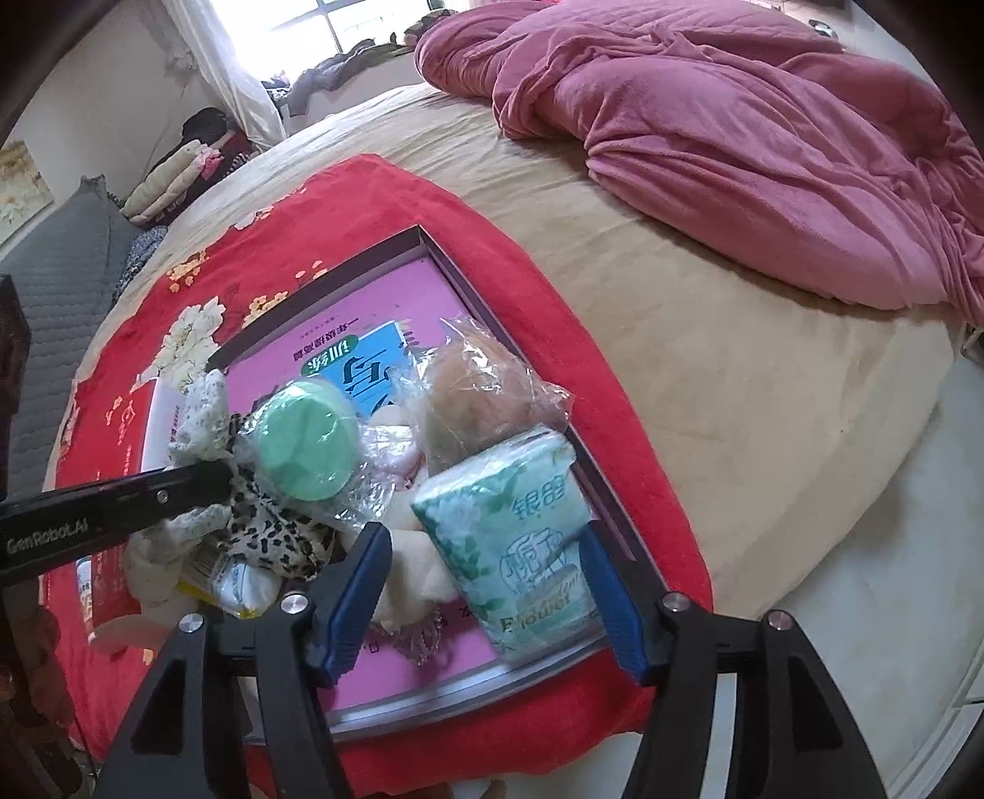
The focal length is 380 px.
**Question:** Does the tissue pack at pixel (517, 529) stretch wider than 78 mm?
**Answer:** Nope.

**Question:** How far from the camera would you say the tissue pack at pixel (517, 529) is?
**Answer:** Approx. 110 mm.

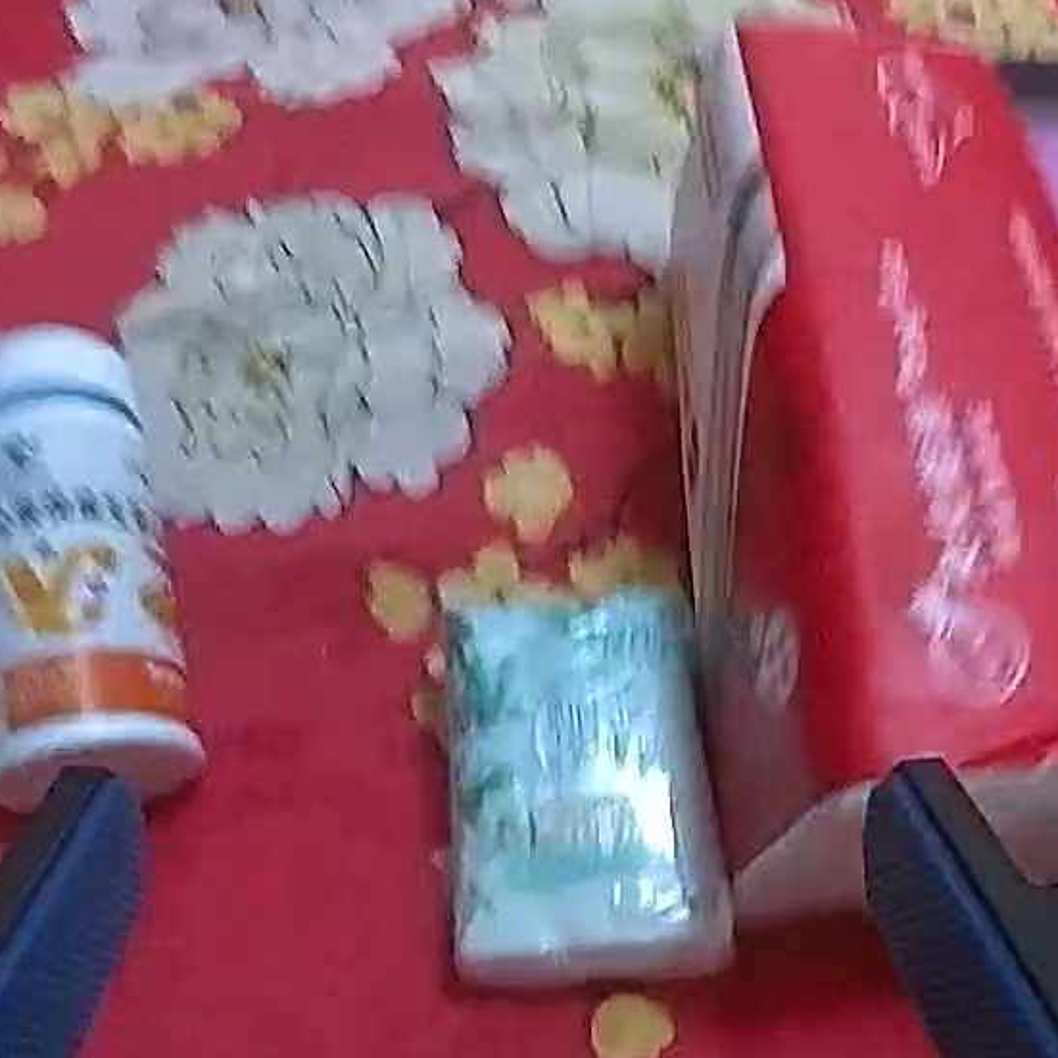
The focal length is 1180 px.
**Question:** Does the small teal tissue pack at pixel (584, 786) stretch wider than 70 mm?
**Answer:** Nope.

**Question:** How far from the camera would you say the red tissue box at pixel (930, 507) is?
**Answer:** Approx. 183 mm.

